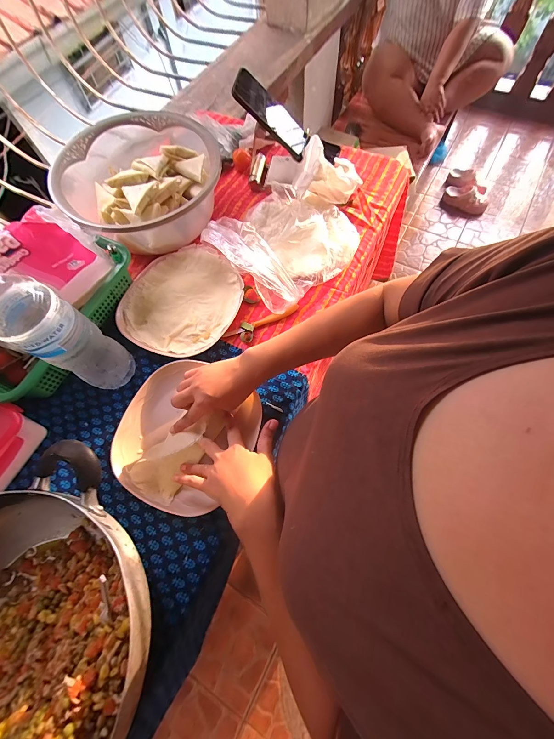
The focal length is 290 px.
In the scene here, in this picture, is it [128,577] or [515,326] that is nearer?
[515,326]

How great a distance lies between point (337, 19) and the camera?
103.5 centimetres

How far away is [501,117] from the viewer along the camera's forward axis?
6.136 feet

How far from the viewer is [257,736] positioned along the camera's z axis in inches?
36.85

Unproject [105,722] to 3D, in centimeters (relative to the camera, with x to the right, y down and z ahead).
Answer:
(-16.2, 33.4, 27.2)

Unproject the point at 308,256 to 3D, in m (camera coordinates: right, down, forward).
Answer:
(0.057, -0.204, 0.520)

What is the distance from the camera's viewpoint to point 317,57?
3.488ft

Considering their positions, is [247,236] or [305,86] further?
[305,86]

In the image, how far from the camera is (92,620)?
0.320 meters

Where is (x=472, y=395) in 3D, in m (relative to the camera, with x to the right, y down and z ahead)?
(0.120, 0.016, 0.177)

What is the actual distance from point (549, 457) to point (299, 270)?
0.458 meters

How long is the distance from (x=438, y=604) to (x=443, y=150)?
2524 millimetres

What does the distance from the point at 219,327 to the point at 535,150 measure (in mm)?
2523

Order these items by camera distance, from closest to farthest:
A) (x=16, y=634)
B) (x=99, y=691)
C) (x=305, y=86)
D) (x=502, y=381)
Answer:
(x=502, y=381) < (x=99, y=691) < (x=16, y=634) < (x=305, y=86)

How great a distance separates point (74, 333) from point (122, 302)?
193 millimetres

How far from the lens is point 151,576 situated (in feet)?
1.243

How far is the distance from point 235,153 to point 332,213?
11.33 inches

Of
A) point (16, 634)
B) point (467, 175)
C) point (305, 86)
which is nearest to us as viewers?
point (16, 634)

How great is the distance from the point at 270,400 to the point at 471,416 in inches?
12.42

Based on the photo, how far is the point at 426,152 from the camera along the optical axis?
1.341 meters

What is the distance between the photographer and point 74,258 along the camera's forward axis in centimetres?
43.3

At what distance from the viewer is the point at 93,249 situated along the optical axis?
1.513ft

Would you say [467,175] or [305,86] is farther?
[467,175]
